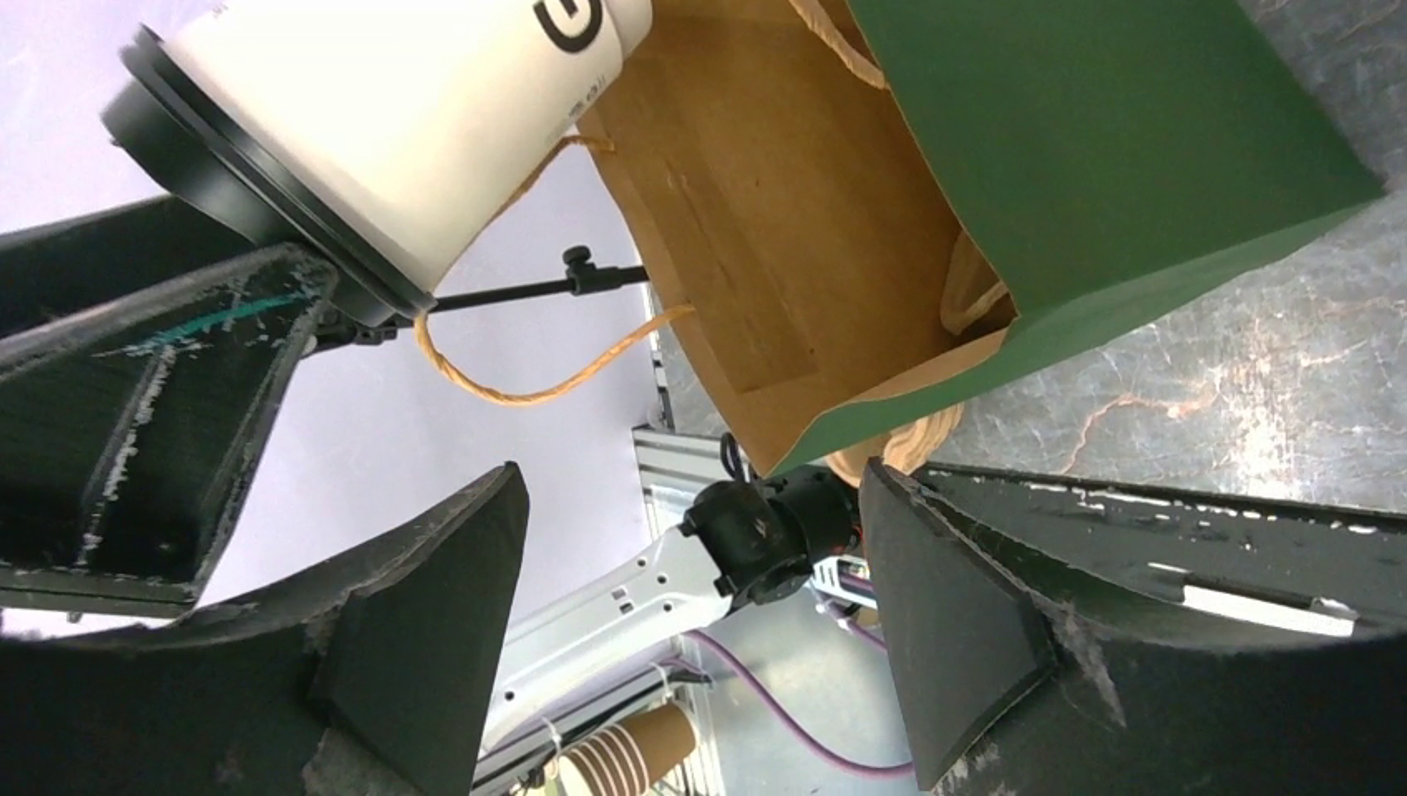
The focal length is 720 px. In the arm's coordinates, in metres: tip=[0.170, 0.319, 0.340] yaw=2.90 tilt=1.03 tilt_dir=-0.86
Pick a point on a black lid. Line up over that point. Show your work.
Black lid: pixel (183, 140)
Going straight down, the gripper lands at: (1261, 285)
Offset right in the picture ≈ -0.084 m
Offset up in the picture ≈ 0.067 m
Picture right, in the arm's axes = (cos(yaw), sin(yaw)) = (cos(2.90), sin(2.90)) = (-0.971, 0.239)
Picture up, in the arm's axes = (-sin(yaw), cos(yaw)) = (-0.239, -0.971)
Move = offset right × picture right + offset up × picture up = -0.084 × (-0.971, 0.239) + 0.067 × (-0.239, -0.971) = (0.066, -0.085) m
Goal = tip + move = (0.170, 0.319) + (0.066, -0.085) = (0.236, 0.234) m
Length of the move = √(0.066² + (-0.085)²) = 0.108 m
Already lined up (within 0.02 m)? 0.108 ≥ 0.02, so no
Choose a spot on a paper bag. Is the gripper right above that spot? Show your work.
Paper bag: pixel (1140, 165)
Going straight down, the gripper lands at: (1261, 285)
Offset right in the picture ≈ 0.010 m (measured in the arm's xy plane; from this camera angle, the point appears left of the landing spot)
Offset up in the picture ≈ 0.059 m
Picture right, in the arm's axes = (cos(yaw), sin(yaw)) = (cos(2.90), sin(2.90)) = (-0.971, 0.239)
Picture up, in the arm's axes = (-sin(yaw), cos(yaw)) = (-0.239, -0.971)
Move = offset right × picture right + offset up × picture up = 0.010 × (-0.971, 0.239) + 0.059 × (-0.239, -0.971) = (-0.024, -0.055) m
Goal = tip + move = (0.170, 0.319) + (-0.024, -0.055) = (0.146, 0.264) m
Length of the move = √((-0.024)² + (-0.055)²) = 0.060 m
Lined up (within 0.02 m)? 0.060 ≥ 0.02, so no
